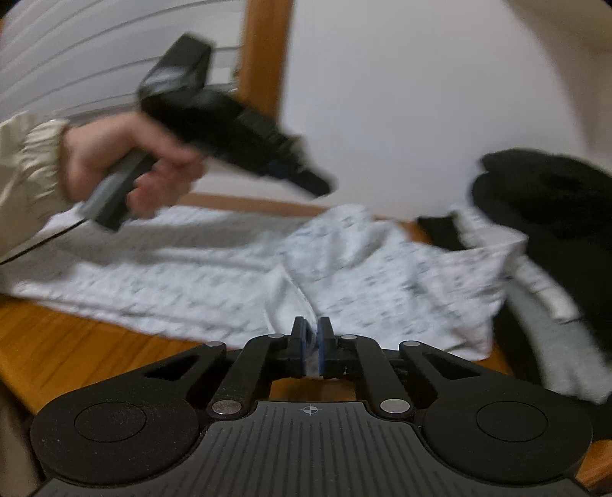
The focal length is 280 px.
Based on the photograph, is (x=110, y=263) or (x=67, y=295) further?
(x=110, y=263)

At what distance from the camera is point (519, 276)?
21.7 cm

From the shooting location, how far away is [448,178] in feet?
1.320

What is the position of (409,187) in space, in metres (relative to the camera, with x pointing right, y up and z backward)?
(0.153, 0.111, -0.419)

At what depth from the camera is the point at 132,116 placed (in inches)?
6.96

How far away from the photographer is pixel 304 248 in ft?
0.935

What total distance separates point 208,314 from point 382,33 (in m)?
0.446

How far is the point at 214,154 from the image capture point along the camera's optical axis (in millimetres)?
220

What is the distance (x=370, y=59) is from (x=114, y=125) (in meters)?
0.361

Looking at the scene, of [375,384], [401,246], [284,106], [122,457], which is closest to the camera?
[122,457]

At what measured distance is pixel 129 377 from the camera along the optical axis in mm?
60

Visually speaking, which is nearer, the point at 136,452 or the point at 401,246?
the point at 136,452

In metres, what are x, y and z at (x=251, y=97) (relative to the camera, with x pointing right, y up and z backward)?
(-0.093, 0.248, -0.384)

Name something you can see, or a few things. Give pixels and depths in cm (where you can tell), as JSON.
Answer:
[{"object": "patterned white shirt", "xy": [237, 275], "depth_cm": 23.3}, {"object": "wooden table", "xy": [69, 340]}]

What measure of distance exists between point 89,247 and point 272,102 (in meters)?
0.320

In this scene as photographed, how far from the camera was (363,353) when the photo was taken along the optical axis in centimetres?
8.7

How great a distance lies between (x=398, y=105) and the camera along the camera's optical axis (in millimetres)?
372

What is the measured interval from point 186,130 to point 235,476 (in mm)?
230
